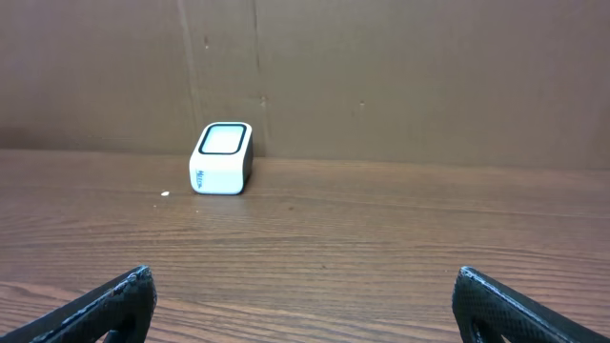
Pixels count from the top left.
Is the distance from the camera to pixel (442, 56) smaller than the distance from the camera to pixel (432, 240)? no
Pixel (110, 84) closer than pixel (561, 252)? no
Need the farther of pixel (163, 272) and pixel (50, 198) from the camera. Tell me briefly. For pixel (163, 272) versus pixel (50, 198), the deeper object is pixel (50, 198).
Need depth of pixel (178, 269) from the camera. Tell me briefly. The distance between the lens and pixel (178, 269) is 36 cm.
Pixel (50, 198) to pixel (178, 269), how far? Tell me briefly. The Euclidean distance from pixel (50, 198) to pixel (178, 269) measures 33 cm.
